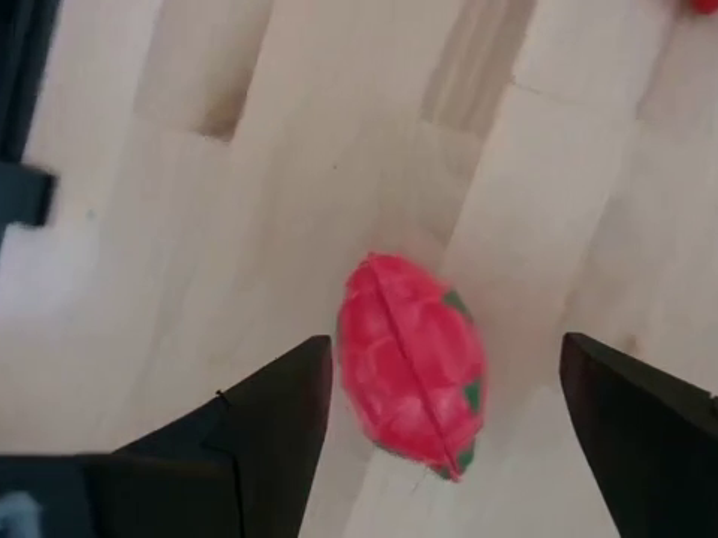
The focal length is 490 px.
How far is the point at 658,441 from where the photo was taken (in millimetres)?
67

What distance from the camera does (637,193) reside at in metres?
0.162

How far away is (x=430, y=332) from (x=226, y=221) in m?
0.103

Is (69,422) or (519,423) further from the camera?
(69,422)

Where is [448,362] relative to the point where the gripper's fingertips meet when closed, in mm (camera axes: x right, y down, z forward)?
(7, 9, 33)

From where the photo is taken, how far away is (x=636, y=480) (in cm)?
7.3

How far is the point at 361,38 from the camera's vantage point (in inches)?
7.20

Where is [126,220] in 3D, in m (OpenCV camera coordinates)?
(-0.099, -0.021, 0.214)

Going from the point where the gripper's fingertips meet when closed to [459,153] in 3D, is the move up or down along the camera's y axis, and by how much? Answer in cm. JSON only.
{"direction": "up", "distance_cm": 6.2}

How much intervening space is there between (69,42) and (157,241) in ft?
0.305

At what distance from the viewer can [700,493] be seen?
59 millimetres

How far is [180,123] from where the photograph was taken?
205 millimetres

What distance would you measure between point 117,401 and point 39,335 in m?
0.048

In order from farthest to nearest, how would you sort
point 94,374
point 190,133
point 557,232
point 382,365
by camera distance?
point 94,374 > point 190,133 > point 557,232 > point 382,365

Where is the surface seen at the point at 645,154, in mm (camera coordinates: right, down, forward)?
(100, -40, 160)

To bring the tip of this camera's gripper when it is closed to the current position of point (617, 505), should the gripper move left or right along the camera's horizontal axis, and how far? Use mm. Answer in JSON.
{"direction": "right", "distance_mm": 25}

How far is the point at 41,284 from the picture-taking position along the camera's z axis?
228 mm

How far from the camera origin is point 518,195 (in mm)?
172

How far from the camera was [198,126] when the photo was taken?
0.203 metres

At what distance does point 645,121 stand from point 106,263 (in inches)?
8.74

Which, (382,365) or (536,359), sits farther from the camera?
(536,359)

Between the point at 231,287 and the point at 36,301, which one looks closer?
the point at 231,287

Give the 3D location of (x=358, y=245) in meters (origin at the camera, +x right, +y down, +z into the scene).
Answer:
(0.000, -0.009, 0.189)

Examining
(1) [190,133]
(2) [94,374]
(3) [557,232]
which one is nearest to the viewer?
(3) [557,232]

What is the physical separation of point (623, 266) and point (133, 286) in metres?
0.197

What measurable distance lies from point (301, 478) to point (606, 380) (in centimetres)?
5.6

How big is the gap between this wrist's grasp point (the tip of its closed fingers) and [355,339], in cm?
4.6
